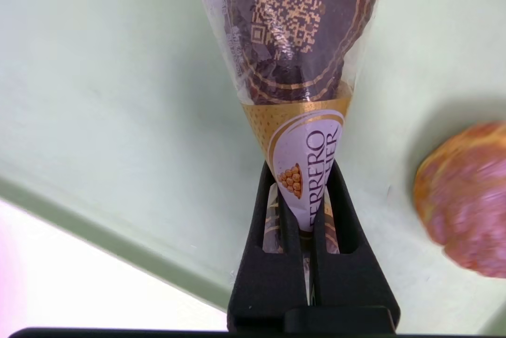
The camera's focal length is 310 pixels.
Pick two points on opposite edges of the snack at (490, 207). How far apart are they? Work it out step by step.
Actual span: about 7.4 cm
Endpoints: (490, 122), (490, 276)
Span in the image = 276 - 122 = 154 px
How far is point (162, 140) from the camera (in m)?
0.184
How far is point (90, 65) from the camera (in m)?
0.177
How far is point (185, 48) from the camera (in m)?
0.172
